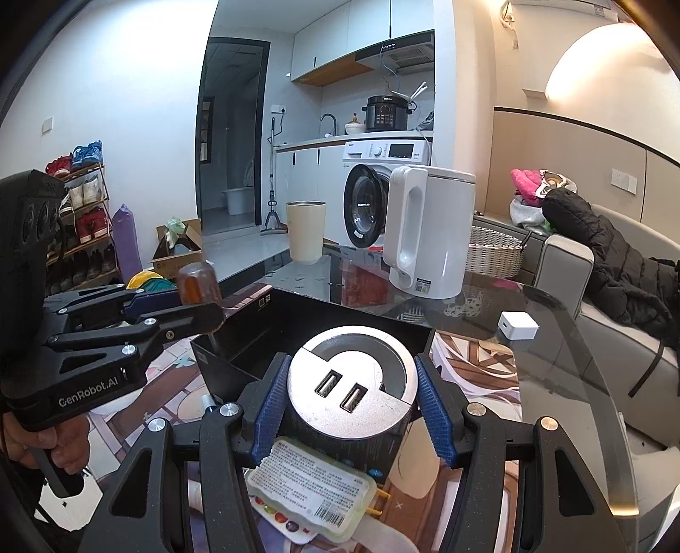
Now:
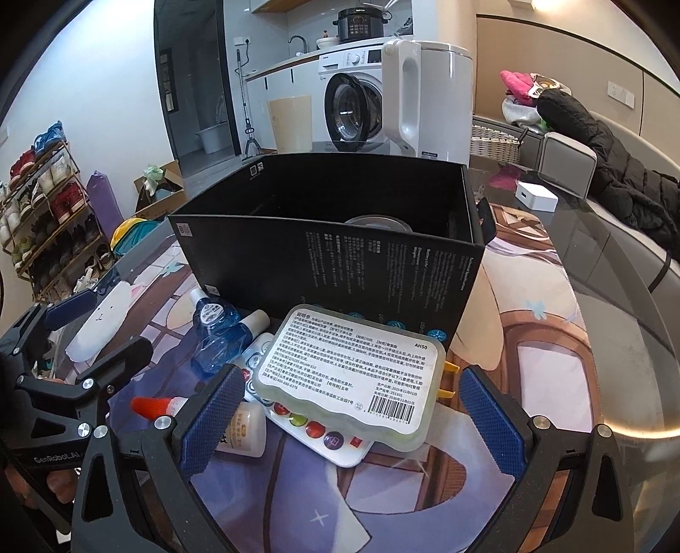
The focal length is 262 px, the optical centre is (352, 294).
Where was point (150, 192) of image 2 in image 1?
[169, 245]
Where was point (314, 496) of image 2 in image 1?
out of view
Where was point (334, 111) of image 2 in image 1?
[352, 202]
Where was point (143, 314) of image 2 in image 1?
[158, 396]
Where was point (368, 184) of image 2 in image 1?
hidden
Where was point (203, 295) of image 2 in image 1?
[211, 401]
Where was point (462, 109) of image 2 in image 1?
[458, 238]
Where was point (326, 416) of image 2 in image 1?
[288, 512]
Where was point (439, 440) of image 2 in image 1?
[365, 539]
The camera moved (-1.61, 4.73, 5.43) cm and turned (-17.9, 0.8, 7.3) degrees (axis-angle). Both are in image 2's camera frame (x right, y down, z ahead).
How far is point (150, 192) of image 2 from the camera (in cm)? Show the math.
Same point in image 1: (169, 245)
Lens distortion: too large to triangulate
Depth by eye ≈ 102.1 cm
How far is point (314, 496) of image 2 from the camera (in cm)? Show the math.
Same point in image 1: out of view, so can't triangulate
Depth by eye ≈ 8.8 cm
